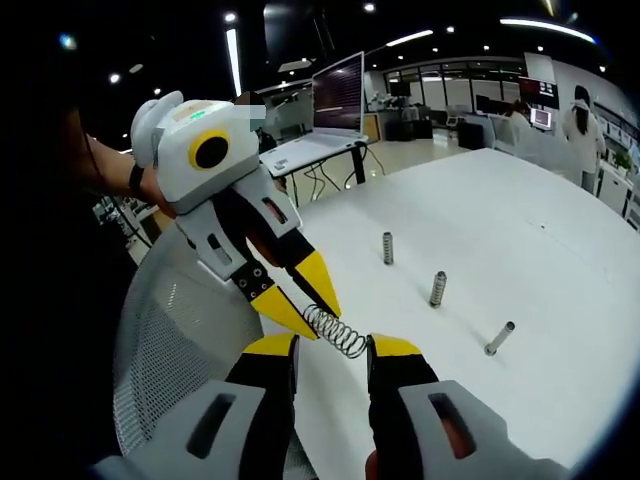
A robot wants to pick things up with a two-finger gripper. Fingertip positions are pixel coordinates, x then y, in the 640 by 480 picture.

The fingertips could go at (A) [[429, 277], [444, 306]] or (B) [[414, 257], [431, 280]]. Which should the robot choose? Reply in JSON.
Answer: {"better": "A", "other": "misses"}

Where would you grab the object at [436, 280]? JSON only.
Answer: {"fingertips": [[423, 285], [452, 296]]}

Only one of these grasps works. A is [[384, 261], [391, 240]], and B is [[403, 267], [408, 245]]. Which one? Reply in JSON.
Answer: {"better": "A", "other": "misses"}

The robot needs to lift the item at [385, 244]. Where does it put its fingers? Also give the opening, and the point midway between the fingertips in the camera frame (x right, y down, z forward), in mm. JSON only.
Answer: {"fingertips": [[373, 250], [403, 249]], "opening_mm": 47, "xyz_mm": [95, 9, 321]}

